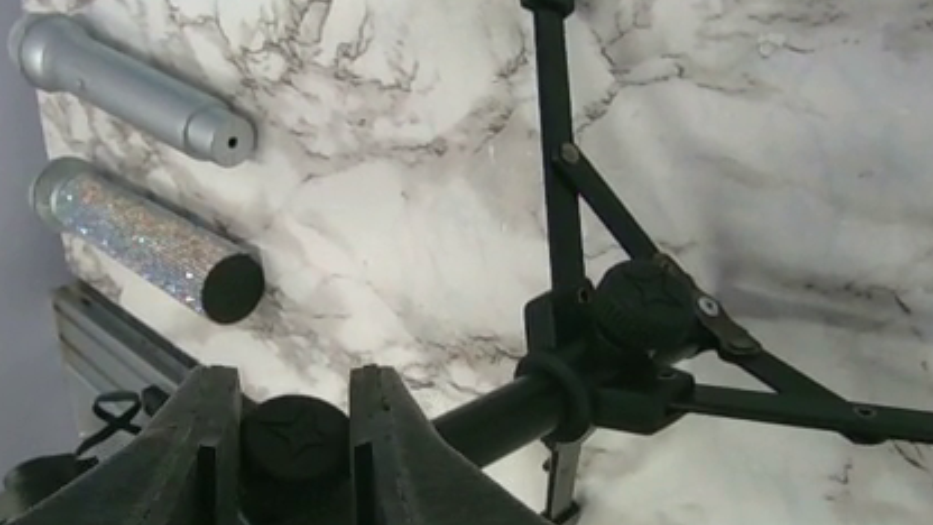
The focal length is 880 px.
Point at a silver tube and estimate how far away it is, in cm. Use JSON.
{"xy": [131, 90], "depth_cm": 45.8}
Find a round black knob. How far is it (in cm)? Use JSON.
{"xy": [290, 452], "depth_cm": 14.5}
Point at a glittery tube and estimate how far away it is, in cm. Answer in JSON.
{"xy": [153, 241], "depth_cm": 47.5}
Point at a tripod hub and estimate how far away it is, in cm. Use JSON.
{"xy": [633, 321], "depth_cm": 19.9}
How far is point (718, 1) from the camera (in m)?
0.22
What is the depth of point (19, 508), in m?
0.49
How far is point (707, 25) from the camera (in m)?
0.23
